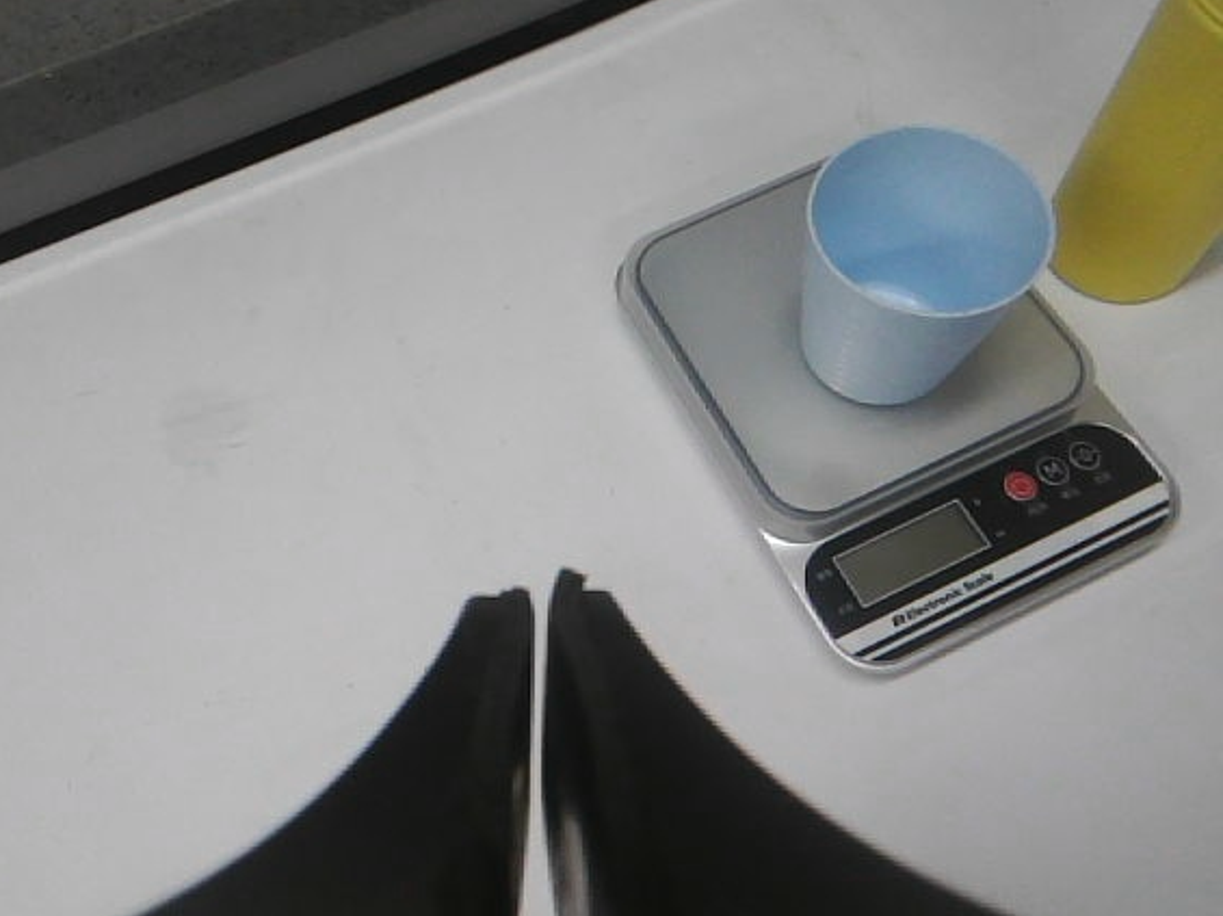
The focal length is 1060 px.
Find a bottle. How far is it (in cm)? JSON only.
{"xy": [1139, 200], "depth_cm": 40.5}
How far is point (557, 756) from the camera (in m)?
0.108
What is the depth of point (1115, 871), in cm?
36.1
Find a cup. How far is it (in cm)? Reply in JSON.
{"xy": [931, 228], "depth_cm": 38.7}
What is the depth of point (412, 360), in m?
0.476
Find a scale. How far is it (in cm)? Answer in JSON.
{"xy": [916, 520], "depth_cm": 40.2}
